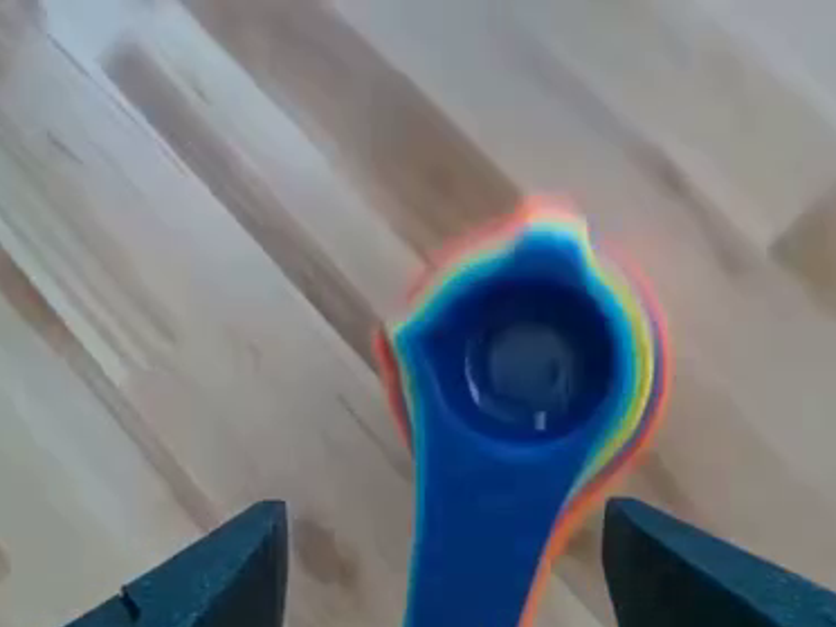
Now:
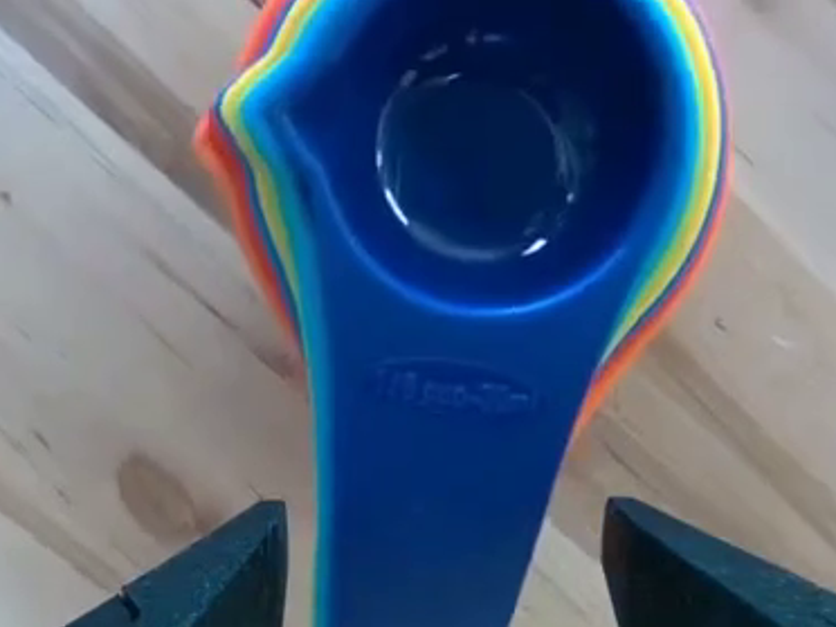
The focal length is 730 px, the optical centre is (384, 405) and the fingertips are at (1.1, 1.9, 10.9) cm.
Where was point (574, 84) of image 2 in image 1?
[571, 338]
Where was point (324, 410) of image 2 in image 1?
[422, 493]
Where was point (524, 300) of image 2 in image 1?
[535, 445]
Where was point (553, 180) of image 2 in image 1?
[558, 385]
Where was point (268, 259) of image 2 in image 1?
[402, 408]
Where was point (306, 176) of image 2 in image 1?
[424, 372]
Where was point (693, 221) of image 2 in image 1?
[633, 413]
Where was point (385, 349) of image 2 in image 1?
[457, 463]
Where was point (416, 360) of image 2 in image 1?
[473, 471]
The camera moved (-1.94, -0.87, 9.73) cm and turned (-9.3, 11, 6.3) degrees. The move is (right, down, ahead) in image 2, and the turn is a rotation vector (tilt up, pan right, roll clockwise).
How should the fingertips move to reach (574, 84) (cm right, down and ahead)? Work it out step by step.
Same point in image 1: (571, 338)
Lens distortion: small
Corrected for the turn = (571, 338) rotated by (9.3, -11, -6.3) degrees = (415, 207)
Disparity in x = 415 - 574 = -159 px
Pixels from centre = 415 - 384 = 31 px
Depth = (focal length * move right - pixels from centre * move ahead) / disparity = (730 * (-1.94) - 31 * 9.73) / (-159) = (-1416.2 - 301.63) / (-159) = -1717.83 / (-159) = 10.8 cm
Right of the camera = (x - centre x) * depth / focal length = (574 - 384) * 10.8 / 730 = 2.8 cm
Down from the camera = (y - centre y) * depth / focal length = (84 - 405) * 10.8 / 730 = -4.7 cm
From the fingertips = (right, down, depth) - fingertips = (2.8, -4.7, 10.8) - (1.1, 1.9, 10.9) = (1.7, -6.6, -0.1) cm
Between the fingers? no
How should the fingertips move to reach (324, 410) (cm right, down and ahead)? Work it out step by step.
Same point in image 1: (422, 493)
Lens distortion: small
Corrected for the turn = (422, 493) rotated by (9.3, -11, -6.3) degrees = (284, 377)
Disparity in x = 284 - 324 = -40 px
Pixels from centre = 284 - 384 = -100 px
Depth = (focal length * move right - pixels from centre * move ahead) / disparity = (730 * (-1.94) - (-100) * 9.73) / (-40) = (-1416.2 - (-973)) / (-40) = -443.2 / (-40) = 11.1 cm
Right of the camera = (x - centre x) * depth / focal length = (324 - 384) * 11.1 / 730 = -0.9 cm
Down from the camera = (y - centre y) * depth / focal length = (410 - 405) * 11.1 / 730 = 0.1 cm
From the fingertips = (right, down, depth) - fingertips = (-0.9, 0.1, 11.1) - (1.1, 1.9, 10.9) = (-2.0, -1.8, 0.2) cm
Between the fingers? maybe
